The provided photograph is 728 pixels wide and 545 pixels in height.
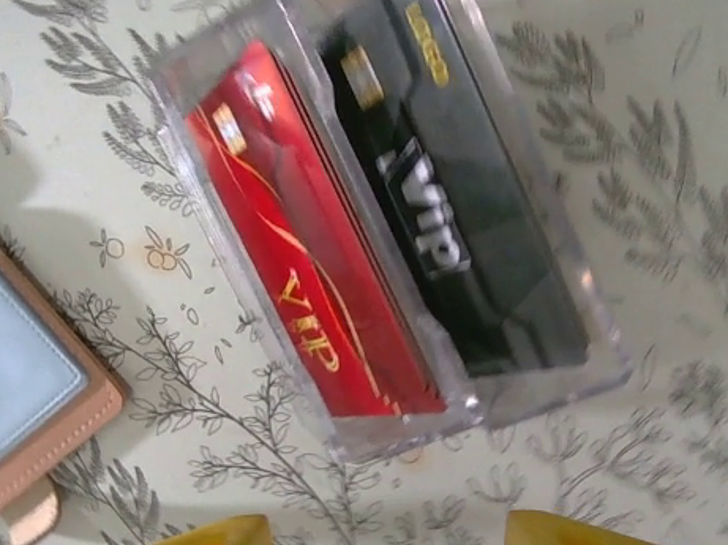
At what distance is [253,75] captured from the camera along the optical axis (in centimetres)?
13.9

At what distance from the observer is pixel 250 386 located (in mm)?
191

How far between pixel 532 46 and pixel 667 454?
0.130 metres

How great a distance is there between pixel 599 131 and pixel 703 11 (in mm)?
43

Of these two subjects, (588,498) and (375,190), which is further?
(588,498)

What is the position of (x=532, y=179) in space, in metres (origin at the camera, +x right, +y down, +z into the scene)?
(0.034, -0.019, 0.126)

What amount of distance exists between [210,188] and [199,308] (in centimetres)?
3.6

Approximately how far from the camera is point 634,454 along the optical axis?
7.36 inches

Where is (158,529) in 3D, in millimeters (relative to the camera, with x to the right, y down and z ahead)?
(-67, 84, 198)

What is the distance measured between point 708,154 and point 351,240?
11.3 centimetres

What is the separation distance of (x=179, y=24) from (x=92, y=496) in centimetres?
14.8

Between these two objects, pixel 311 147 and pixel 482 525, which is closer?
pixel 311 147

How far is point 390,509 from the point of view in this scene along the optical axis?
0.193 metres

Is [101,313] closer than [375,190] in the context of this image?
No

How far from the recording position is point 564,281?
12.7 centimetres

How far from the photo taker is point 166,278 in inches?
7.41

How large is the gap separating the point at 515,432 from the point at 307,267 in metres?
0.087

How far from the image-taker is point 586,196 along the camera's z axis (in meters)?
0.179

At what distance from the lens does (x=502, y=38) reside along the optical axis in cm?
17.6

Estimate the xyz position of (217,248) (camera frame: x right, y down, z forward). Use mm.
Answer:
(-44, -7, 186)

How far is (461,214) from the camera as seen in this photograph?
0.134m
